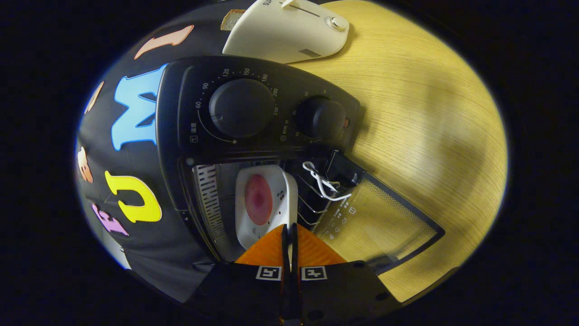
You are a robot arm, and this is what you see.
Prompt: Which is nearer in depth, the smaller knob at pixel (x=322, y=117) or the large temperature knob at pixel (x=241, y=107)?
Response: The large temperature knob, I think.

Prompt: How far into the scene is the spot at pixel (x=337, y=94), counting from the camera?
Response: I'd say 12.0 centimetres.

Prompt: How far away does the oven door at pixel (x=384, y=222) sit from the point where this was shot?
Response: About 12.9 centimetres.

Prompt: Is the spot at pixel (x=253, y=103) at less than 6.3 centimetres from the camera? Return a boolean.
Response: false

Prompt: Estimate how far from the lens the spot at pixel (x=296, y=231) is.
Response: Depth: 12.2 centimetres.

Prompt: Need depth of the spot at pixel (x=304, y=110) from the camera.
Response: 10.6 centimetres from the camera.

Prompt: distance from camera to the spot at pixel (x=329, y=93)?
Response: Maybe 11.5 centimetres.

